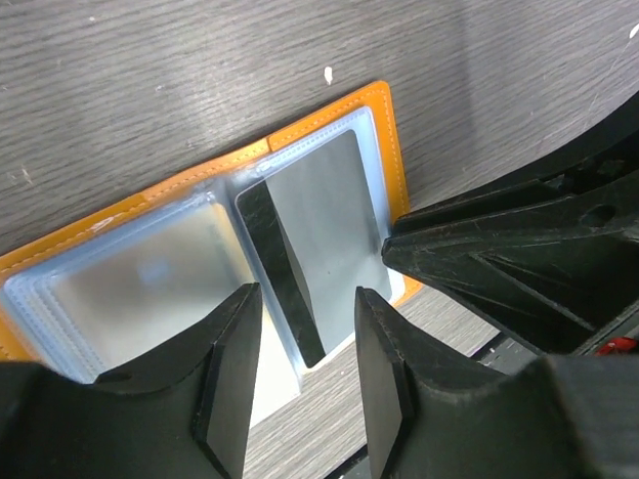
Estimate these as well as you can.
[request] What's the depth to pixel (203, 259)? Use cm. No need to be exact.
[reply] 15 cm
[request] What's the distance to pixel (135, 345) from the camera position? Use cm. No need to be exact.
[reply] 15 cm
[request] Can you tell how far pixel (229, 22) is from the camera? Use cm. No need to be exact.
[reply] 14 cm
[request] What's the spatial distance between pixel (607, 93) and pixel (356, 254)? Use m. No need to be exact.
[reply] 0.21 m
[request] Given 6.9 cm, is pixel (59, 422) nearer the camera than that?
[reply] yes
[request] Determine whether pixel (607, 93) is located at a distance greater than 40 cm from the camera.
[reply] no
